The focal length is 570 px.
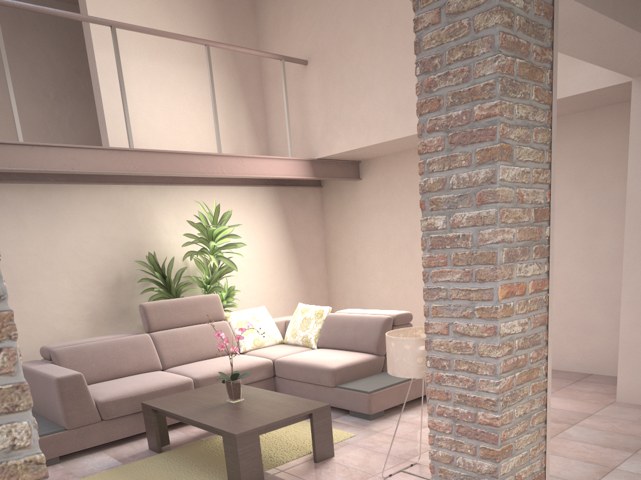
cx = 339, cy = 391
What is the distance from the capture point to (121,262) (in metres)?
5.61

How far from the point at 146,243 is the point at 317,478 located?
3660 mm

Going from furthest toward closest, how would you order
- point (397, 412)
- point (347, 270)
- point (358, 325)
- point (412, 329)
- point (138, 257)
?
point (347, 270)
point (138, 257)
point (358, 325)
point (397, 412)
point (412, 329)

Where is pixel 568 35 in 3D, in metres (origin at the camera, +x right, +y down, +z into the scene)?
(1.14, -1.78, 2.83)

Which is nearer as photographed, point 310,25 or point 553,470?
point 553,470

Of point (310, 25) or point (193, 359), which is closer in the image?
point (193, 359)

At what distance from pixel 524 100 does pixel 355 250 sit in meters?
4.80

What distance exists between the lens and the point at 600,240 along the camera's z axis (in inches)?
192

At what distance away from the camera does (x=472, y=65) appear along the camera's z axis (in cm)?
219

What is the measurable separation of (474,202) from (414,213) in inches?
161

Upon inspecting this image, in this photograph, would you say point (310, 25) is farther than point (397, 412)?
Yes

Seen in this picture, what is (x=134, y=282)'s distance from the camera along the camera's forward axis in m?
5.73

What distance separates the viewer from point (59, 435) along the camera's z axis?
3.86m

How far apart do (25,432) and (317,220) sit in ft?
21.3

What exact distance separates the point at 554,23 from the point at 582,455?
2.22m

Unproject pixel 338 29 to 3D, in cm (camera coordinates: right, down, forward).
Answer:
(-1, -355, 556)

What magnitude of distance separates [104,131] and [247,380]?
292cm

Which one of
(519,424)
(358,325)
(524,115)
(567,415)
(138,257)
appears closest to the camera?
(524,115)

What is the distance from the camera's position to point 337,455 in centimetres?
365

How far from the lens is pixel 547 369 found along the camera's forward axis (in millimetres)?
2685

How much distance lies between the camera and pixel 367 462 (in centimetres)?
349

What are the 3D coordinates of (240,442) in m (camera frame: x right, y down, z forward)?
(-0.55, 0.28, 3.12)

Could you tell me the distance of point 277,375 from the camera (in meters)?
5.01
